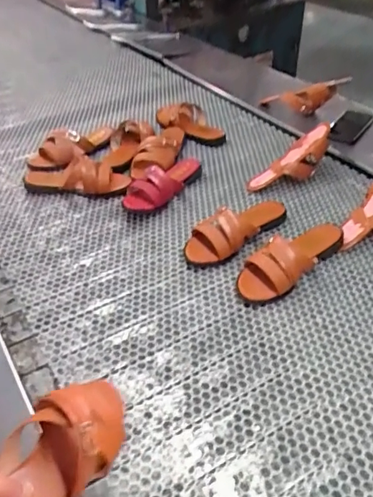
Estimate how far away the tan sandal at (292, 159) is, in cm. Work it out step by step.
Edge pixels: (251, 192), (330, 124)
True size ≈ 23.7 cm
Size in the image = √((330 - 251)² + (192 - 124)²) = 104 px
Focal length ≈ 470 px
Depth = focal length × true size / size in the image = 470 × 23.7 / 104 = 107.1 cm
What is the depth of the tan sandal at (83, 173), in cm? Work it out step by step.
Edge pixels: (26, 171), (131, 179)
True size ≈ 24.1 cm
Size in the image = √((131 - 26)² + (179 - 171)²) = 105 px
Depth = focal length × true size / size in the image = 470 × 24.1 / 105 = 107.9 cm
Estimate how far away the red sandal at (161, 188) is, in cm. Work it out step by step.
Edge pixels: (129, 211), (193, 157)
True size ≈ 18.4 cm
Size in the image = √((193 - 129)² + (211 - 157)²) = 84 px
Depth = focal length × true size / size in the image = 470 × 18.4 / 84 = 103.0 cm
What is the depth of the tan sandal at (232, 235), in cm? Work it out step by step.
Edge pixels: (187, 261), (279, 201)
True size ≈ 21.3 cm
Size in the image = √((279 - 187)² + (261 - 201)²) = 110 px
Depth = focal length × true size / size in the image = 470 × 21.3 / 110 = 91.0 cm
